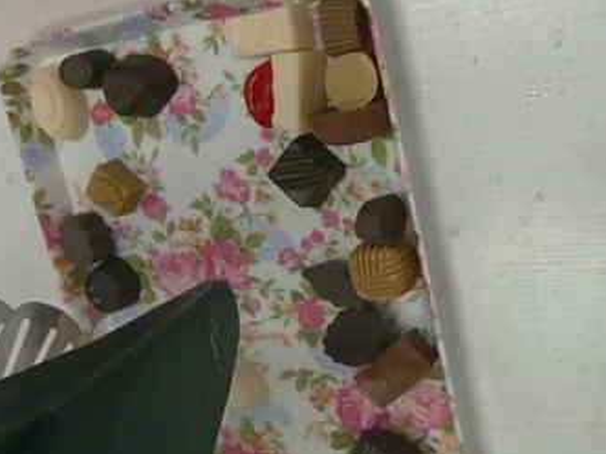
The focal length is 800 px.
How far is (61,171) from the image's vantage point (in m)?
0.45

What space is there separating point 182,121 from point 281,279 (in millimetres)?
91

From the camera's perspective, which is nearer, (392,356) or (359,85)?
(359,85)

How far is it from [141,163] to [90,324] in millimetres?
101

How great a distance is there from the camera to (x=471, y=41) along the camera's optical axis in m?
0.33

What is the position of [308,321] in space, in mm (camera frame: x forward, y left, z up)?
(403, -5, -46)

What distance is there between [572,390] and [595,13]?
0.17 m

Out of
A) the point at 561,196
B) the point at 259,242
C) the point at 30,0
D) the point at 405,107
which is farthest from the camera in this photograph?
the point at 30,0

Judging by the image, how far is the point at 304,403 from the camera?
420 millimetres

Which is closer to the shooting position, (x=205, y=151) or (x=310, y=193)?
(x=310, y=193)

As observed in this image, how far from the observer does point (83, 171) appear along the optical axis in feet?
1.47

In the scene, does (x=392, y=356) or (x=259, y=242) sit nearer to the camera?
(x=392, y=356)

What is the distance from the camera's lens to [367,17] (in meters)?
0.34

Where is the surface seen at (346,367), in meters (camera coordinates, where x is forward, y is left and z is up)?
(0.401, -0.023, -0.069)

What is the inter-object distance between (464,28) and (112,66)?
6.79 inches

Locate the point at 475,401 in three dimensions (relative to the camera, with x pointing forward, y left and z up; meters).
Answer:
(0.374, -0.082, -0.084)

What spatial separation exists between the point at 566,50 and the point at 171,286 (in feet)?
0.79

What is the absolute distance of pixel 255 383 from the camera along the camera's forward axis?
1.397 feet

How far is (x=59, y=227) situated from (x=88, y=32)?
0.11 m

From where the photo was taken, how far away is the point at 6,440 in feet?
0.28

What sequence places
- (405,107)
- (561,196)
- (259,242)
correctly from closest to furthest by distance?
(561,196) < (405,107) < (259,242)

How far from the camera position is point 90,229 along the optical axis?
444mm

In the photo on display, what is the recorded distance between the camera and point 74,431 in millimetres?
95
